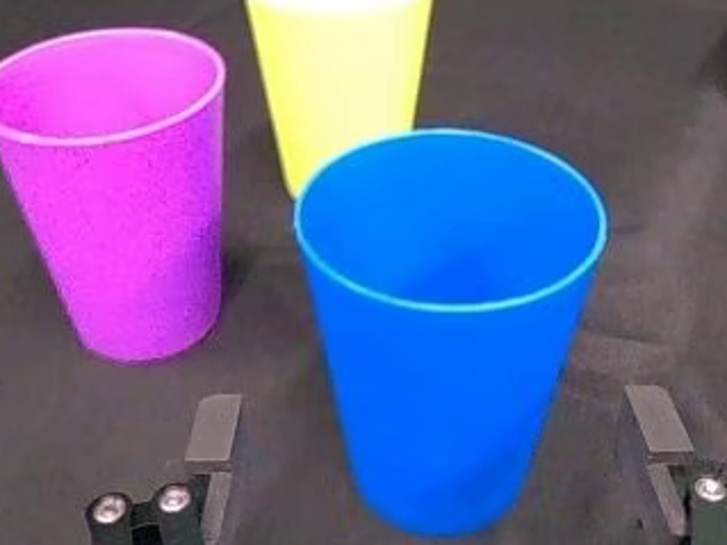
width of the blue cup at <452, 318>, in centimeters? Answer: 5.4 cm
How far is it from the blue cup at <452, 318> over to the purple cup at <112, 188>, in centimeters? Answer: 9.9 cm
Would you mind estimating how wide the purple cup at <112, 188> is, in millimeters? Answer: 53 mm
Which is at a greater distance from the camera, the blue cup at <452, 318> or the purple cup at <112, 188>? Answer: the purple cup
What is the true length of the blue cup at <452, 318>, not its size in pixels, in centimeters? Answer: 9.1 cm
